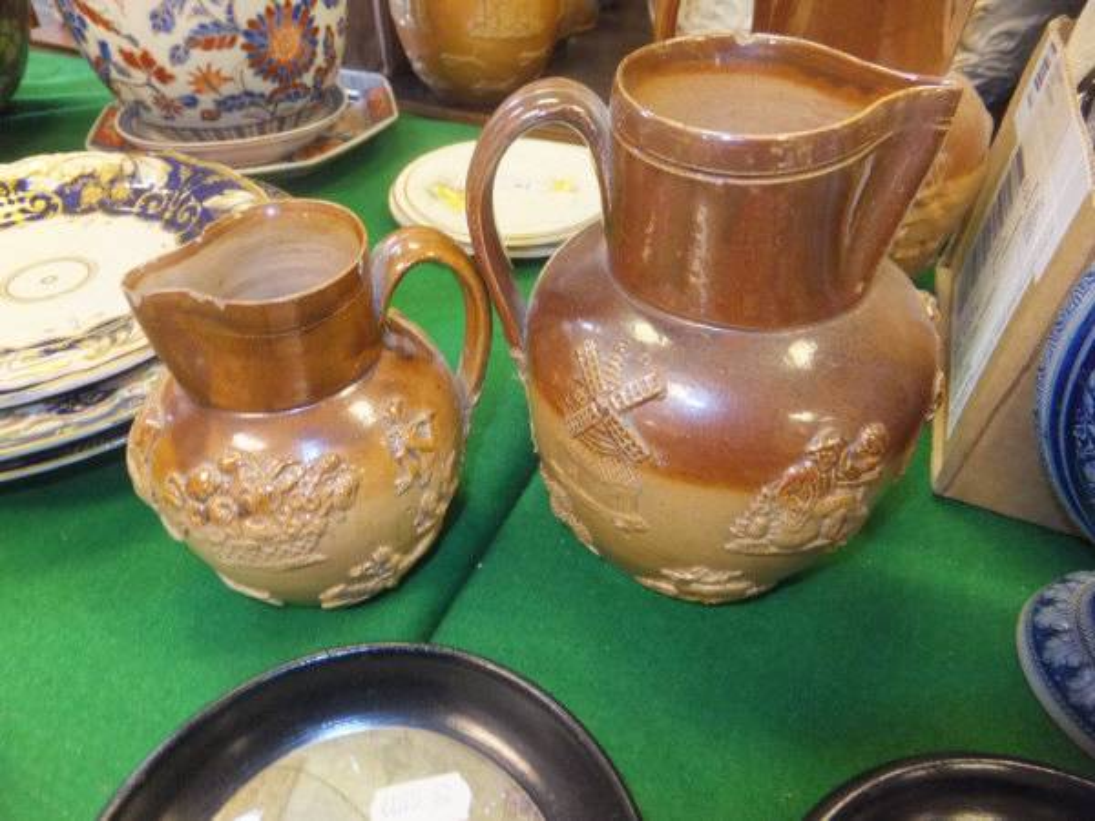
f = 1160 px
the jug handle @ <486, 168> distance from viewpoint:
0.407 m
the spot at pixel <396, 515> distance from the salt-glazed brown jug @ <725, 309>:
0.139 m
the jug handle @ <486, 168> to the spot at pixel <887, 393> straight line:
0.157 m
depth reading for the salt-glazed brown jug @ <725, 309>:
0.371 m
farther one between the spot at pixel <437, 613> and the spot at pixel <887, 393>:
the spot at pixel <437, 613>
the spot at pixel <393, 258> distance to camera:
0.418 m
the spot at pixel <396, 515> camera depth:
0.417 m
dist the spot at pixel <393, 258> to the spot at pixel <437, 613>:
0.144 m
